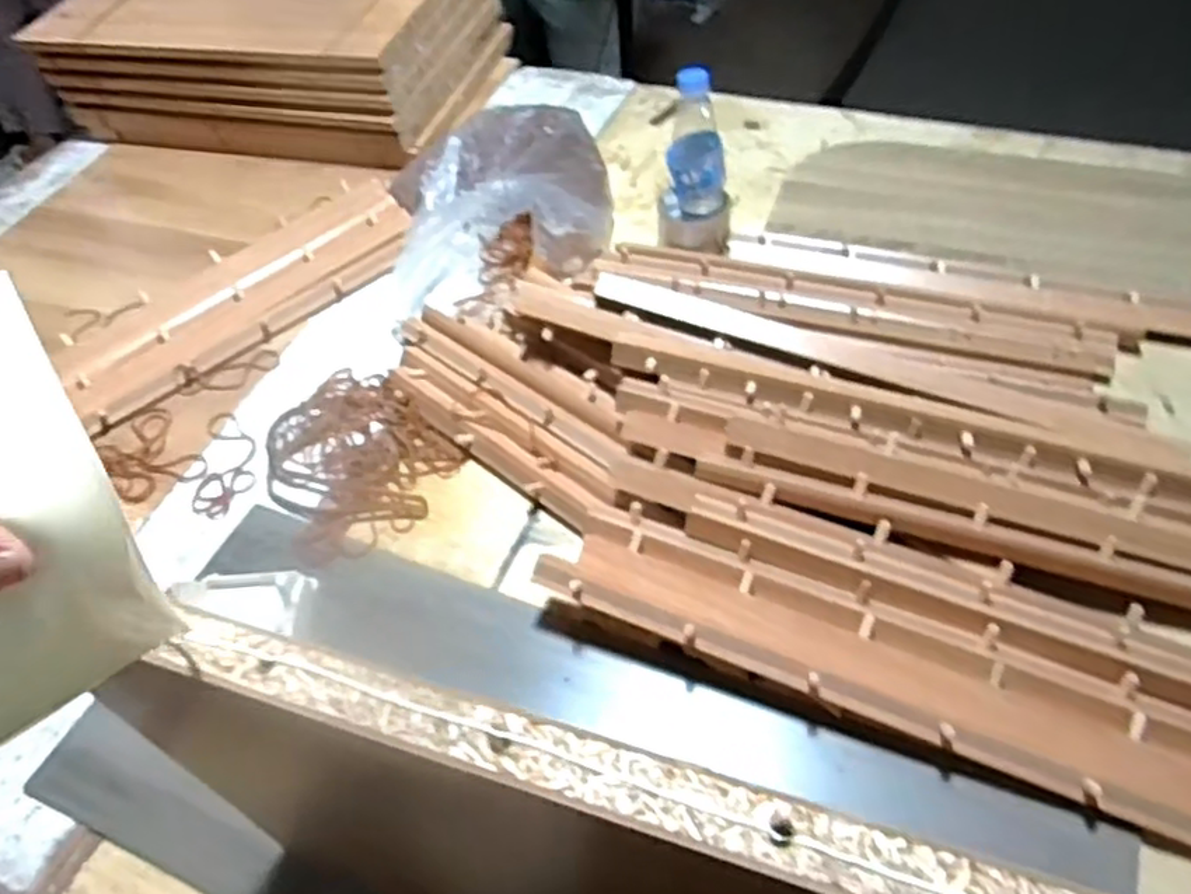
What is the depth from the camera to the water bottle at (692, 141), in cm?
98.6
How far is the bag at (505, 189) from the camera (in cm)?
104.9
